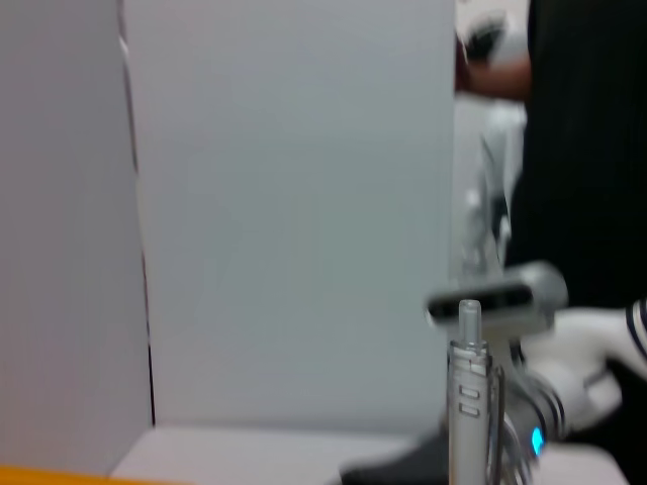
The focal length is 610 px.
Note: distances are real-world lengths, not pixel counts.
Euclidean distance the spot at (x=265, y=250) to the spot at (x=214, y=143) ... 15.2cm
depth to the spot at (x=89, y=154) ... 73.4cm
depth of the spot at (x=265, y=250) ... 81.5cm
distance from camera to the spot at (x=301, y=341) ... 85.3cm
the spot at (x=94, y=424) distance from lens ... 73.1cm
camera depth of the spot at (x=92, y=418) ... 72.7cm
3D distance between the spot at (x=301, y=341) and the spot at (x=338, y=269) ... 11.7cm
Euclidean the spot at (x=89, y=154)–the spot at (x=92, y=418) ... 31.2cm
